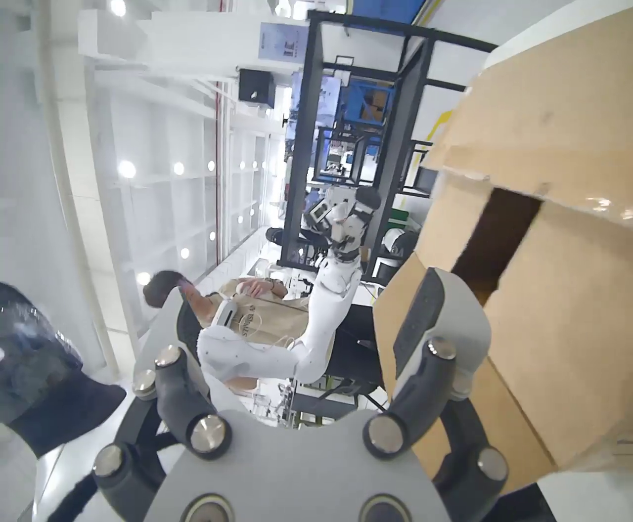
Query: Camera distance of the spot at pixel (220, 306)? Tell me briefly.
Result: It's about 102.6 centimeters away.
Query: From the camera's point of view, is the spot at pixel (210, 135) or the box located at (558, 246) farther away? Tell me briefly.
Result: The spot at pixel (210, 135) is deeper.
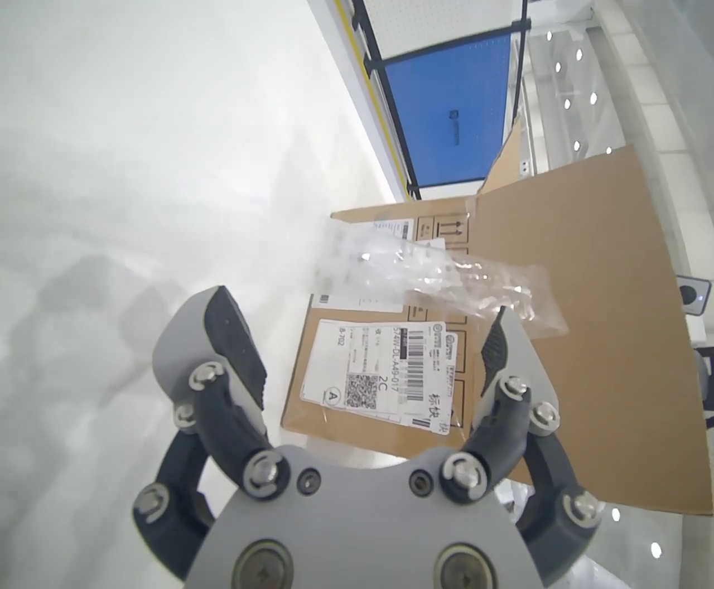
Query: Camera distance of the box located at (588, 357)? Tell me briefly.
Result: It's about 14.9 centimeters away.
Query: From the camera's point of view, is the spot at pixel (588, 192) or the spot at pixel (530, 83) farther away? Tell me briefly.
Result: The spot at pixel (530, 83) is deeper.
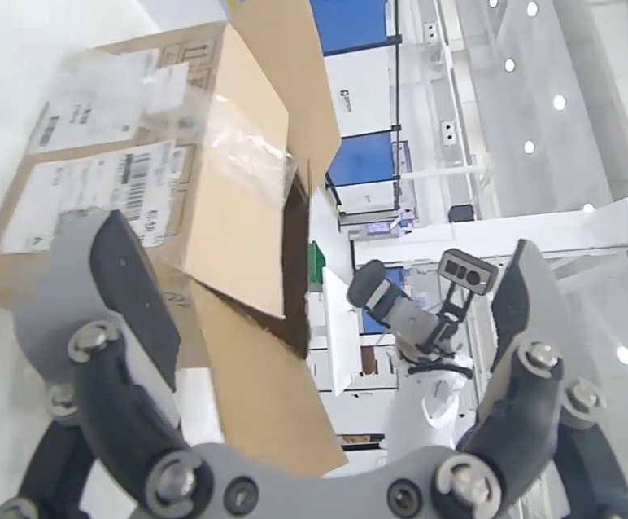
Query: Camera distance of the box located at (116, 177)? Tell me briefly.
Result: It's about 26.6 centimeters away.
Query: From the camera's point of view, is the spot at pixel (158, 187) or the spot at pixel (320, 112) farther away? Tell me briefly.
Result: The spot at pixel (320, 112) is deeper.
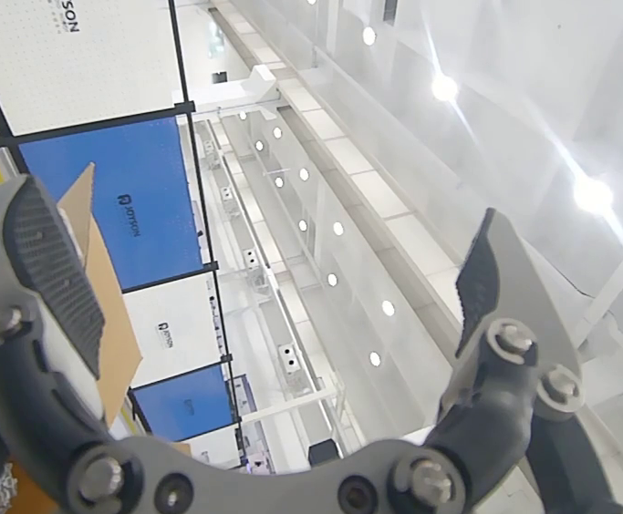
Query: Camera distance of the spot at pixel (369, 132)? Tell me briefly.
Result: It's about 735.8 centimeters away.
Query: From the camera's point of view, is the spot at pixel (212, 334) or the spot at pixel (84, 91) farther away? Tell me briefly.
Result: The spot at pixel (212, 334) is deeper.
